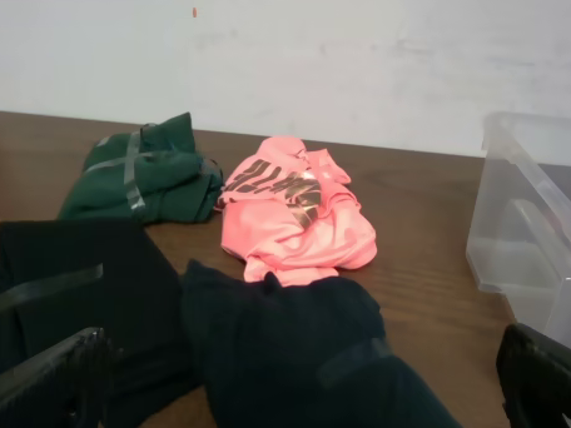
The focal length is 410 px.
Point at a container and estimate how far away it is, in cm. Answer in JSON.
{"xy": [551, 248], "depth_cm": 24.3}
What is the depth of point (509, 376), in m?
0.095
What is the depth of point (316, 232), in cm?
35.1
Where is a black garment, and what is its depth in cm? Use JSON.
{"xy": [95, 254], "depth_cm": 30.2}
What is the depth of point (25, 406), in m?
0.069
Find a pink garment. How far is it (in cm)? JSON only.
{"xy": [298, 232], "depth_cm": 34.3}
